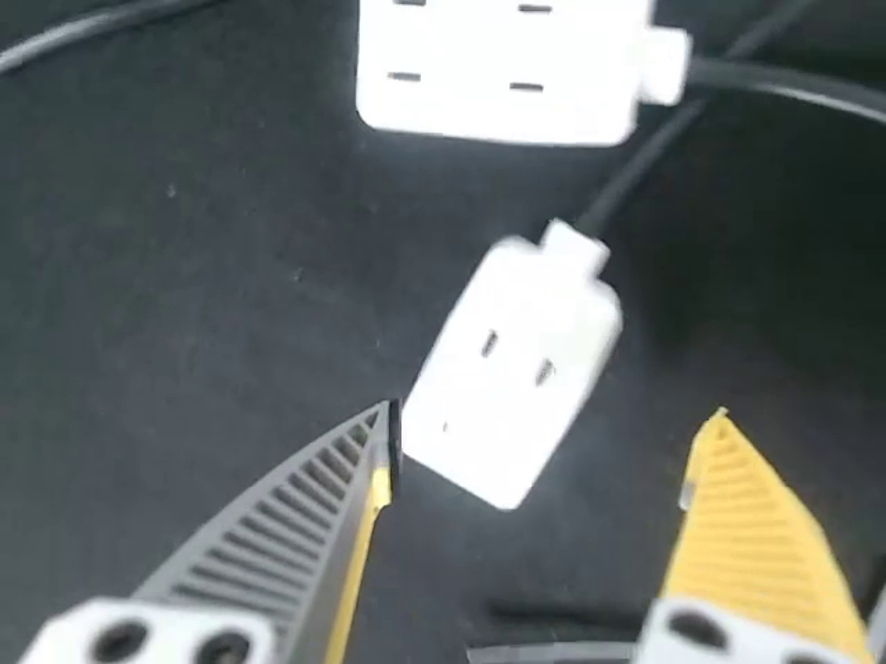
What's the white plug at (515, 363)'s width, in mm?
About 32 millimeters.
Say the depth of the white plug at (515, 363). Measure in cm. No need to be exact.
About 13 centimeters.
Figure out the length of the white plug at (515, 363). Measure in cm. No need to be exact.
About 6 centimeters.
